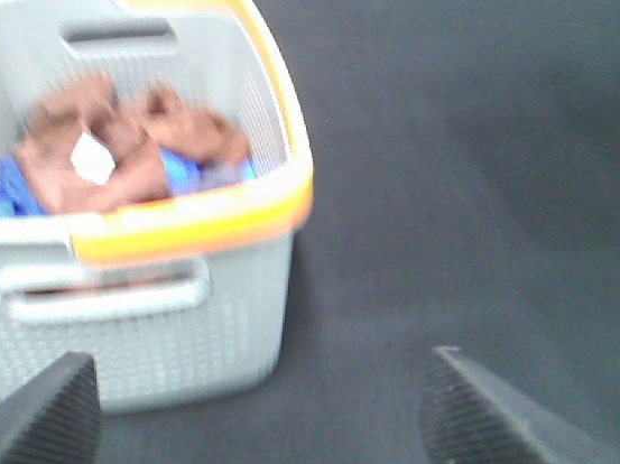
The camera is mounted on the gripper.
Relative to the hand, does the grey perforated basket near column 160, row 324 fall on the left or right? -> left
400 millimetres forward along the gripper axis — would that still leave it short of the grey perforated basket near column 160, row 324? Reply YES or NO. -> NO.
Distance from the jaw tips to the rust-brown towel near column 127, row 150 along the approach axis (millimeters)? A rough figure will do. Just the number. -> 430
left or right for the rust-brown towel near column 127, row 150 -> left
